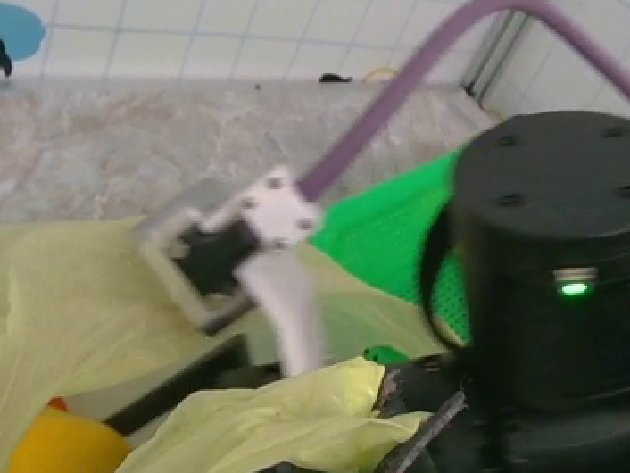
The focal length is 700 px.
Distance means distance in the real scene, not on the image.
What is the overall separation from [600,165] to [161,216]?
118mm

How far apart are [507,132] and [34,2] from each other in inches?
21.13

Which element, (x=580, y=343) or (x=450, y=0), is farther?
(x=450, y=0)

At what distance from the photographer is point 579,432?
0.192 metres

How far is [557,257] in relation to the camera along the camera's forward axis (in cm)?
15.2

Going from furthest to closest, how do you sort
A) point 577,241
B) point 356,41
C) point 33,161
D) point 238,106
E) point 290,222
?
point 356,41, point 238,106, point 33,161, point 290,222, point 577,241

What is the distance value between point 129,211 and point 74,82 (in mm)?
191

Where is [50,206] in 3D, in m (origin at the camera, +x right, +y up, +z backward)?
(-0.193, 0.023, -0.523)

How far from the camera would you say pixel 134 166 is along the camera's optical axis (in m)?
0.585

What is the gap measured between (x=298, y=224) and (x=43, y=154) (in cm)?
42.6

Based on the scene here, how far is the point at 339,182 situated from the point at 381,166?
0.067 m

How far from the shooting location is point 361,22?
80.5cm

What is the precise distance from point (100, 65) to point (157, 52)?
2.26 inches

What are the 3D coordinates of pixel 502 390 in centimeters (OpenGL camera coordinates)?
(5.0, -4.1, -18.6)

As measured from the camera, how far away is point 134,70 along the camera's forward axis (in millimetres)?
702

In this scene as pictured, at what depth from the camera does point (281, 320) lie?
0.666 feet

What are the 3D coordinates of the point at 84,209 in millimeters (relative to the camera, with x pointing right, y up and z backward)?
(-171, 21, -531)

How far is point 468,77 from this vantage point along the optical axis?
96.7 cm

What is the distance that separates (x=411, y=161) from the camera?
29.41 inches

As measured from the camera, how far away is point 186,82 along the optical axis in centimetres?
73.0

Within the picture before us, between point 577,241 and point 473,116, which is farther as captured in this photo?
point 473,116

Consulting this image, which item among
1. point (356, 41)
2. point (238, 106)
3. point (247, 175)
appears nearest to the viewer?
point (247, 175)
